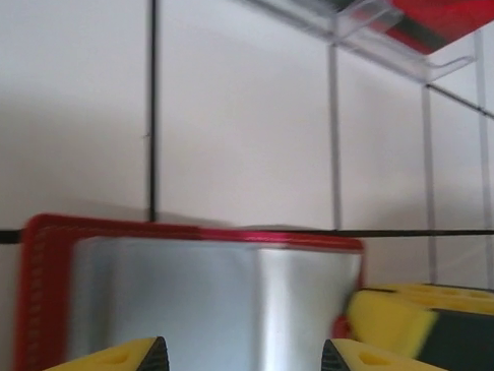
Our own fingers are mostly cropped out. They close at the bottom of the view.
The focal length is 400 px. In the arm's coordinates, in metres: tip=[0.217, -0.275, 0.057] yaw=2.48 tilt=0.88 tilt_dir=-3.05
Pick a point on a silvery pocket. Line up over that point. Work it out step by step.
Silvery pocket: at (221, 330)
Going straight down, the gripper lands at: (160, 331)
Offset right in the picture ≈ 0.023 m
Offset up in the picture ≈ -0.002 m
Picture right, in the arm's axes = (cos(yaw), sin(yaw)) = (cos(2.48), sin(2.48)) = (-0.789, 0.614)
Picture up, in the arm's axes = (-sin(yaw), cos(yaw)) = (-0.614, -0.789)
Move = offset right * picture right + offset up * picture up = 0.023 * (-0.789, 0.614) + (-0.002) * (-0.614, -0.789) = (-0.017, 0.016) m
Goal = tip + move = (0.217, -0.275) + (-0.017, 0.016) = (0.200, -0.259) m
Distance to move = sqrt((-0.017)^2 + 0.016^2) = 0.023 m
Lined up already (within 0.02 m)? 0.023 >= 0.02, so no
